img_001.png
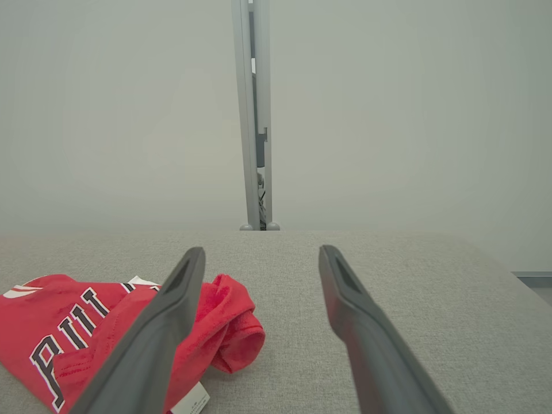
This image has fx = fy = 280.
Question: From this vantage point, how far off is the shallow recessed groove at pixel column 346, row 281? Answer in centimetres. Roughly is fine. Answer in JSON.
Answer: {"result_cm": 9}

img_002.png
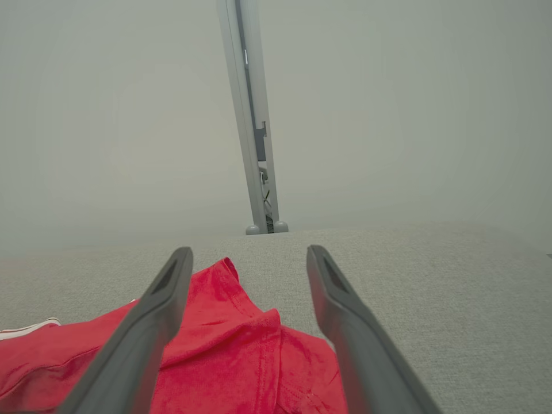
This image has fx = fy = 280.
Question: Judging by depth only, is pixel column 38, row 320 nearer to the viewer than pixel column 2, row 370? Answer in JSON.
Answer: {"result": false}

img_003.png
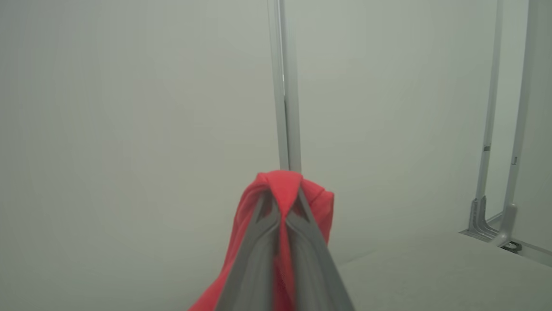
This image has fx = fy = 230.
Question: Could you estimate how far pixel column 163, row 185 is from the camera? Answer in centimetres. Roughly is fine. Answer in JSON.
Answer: {"result_cm": 58}

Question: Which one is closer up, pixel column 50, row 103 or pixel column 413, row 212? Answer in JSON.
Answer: {"result": "pixel column 50, row 103"}

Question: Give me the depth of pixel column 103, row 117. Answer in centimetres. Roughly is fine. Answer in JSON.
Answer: {"result_cm": 51}

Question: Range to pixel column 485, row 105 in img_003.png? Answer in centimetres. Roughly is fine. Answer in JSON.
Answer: {"result_cm": 96}

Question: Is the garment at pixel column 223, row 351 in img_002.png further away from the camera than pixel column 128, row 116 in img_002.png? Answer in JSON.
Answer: {"result": false}

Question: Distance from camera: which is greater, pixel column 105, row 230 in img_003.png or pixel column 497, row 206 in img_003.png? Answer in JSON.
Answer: {"result": "pixel column 497, row 206 in img_003.png"}

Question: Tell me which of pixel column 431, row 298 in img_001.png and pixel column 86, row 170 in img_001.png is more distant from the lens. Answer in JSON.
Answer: {"result": "pixel column 86, row 170 in img_001.png"}

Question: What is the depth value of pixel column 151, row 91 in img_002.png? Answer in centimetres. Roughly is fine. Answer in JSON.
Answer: {"result_cm": 62}

